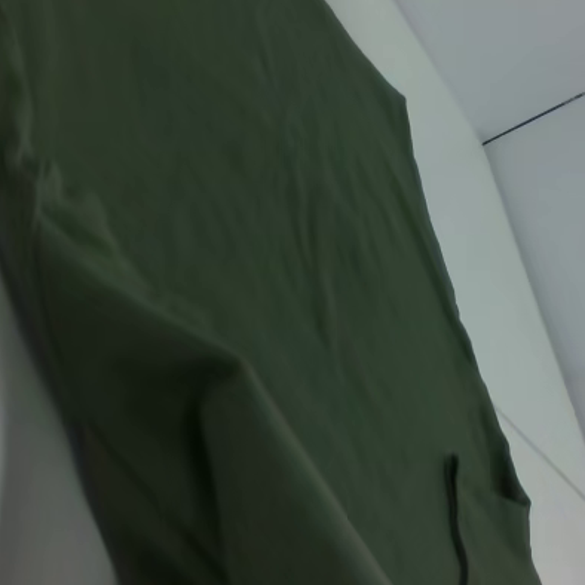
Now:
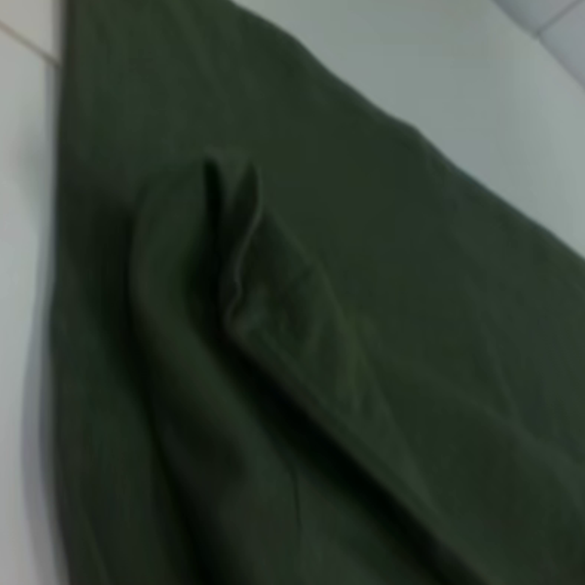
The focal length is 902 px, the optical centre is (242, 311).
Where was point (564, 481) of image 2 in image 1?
[343, 301]
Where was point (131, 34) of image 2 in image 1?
out of view
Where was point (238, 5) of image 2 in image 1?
out of view
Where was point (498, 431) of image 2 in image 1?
[294, 248]
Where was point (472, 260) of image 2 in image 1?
[286, 110]
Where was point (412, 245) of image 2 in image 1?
[236, 80]
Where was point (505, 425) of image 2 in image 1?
[301, 246]
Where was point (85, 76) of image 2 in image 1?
out of view
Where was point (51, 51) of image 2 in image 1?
out of view
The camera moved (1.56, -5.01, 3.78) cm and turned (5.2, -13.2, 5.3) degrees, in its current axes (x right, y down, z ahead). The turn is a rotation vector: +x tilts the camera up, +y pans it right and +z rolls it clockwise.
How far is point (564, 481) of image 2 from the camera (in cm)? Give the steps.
Same point in image 1: (343, 301)
Lens distortion: small
With the camera's turn undone = (343, 301) rotated by (-5.2, 13.2, -5.3) degrees = (566, 365)
Parallax in y = 365 - 481 = -116 px
Pixels from centre = 365 - 311 = 54 px
Depth = (focal length × move down - pixels from centre × move ahead) / parallax = (902 × (-5.01) - 54 × 3.78) / (-116) = (-4519.02 - 204.12) / (-116) = -4723.14 / (-116) = 40.7 cm
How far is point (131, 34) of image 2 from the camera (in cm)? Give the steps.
Same point in image 1: out of view, so can't triangulate
Depth ≈ 35.3 cm
